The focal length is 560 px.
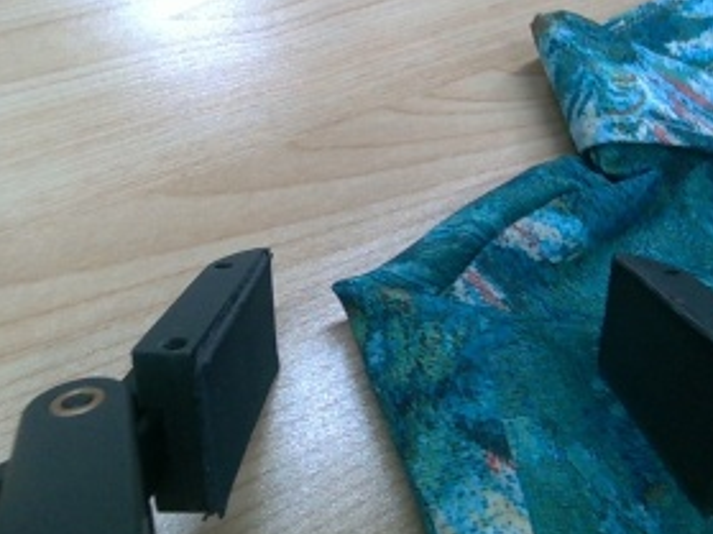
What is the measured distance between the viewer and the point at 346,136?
137 millimetres

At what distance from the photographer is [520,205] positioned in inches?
4.23

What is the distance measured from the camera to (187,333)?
7.0 centimetres

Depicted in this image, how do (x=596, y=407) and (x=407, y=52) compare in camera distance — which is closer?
(x=596, y=407)

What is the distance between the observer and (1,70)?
5.56 inches

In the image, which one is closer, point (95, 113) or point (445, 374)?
point (445, 374)

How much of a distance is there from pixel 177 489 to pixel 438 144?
3.91 inches

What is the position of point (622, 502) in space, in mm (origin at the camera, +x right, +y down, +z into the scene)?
(39, 35, 80)

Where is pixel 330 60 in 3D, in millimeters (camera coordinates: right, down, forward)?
(-7, -56, 151)

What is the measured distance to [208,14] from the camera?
0.514 ft

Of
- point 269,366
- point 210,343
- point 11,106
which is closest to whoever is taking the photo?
point 210,343

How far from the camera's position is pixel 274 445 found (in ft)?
0.330

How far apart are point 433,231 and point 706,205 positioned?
6.6 centimetres

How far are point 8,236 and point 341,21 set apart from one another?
0.102 m

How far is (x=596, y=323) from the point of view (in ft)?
0.336

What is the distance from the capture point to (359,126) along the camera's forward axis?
13.9 centimetres

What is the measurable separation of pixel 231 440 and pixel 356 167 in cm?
7.6

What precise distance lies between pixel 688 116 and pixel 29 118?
15.2 centimetres

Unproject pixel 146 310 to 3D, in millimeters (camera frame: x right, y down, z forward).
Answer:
(-41, 9, 112)

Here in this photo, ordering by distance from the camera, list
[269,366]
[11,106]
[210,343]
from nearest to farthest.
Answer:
[210,343] < [269,366] < [11,106]

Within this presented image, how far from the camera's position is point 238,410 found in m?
0.078

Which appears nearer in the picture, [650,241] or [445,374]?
[445,374]
